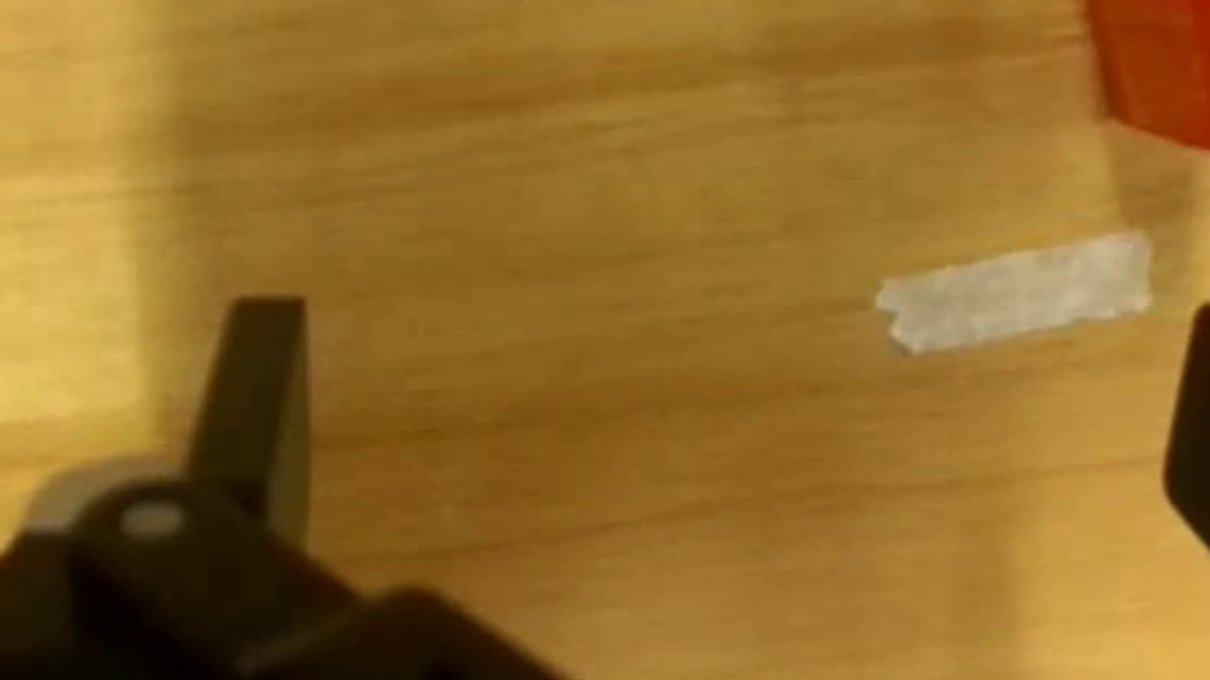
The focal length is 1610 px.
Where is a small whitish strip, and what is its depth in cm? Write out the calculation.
Location: (1054, 287)
Endpoints: (895, 318), (1149, 269)
Size in pixels = sqrt((1149 - 895)^2 + (318 - 269)^2) = 259 px
True size ≈ 3.9 cm
Distance from the camera = focal length * true size / size in pixels = 1610 * 3.9 / 259 = 24.2 cm
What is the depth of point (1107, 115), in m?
0.24
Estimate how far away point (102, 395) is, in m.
0.25
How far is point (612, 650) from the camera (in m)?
0.26
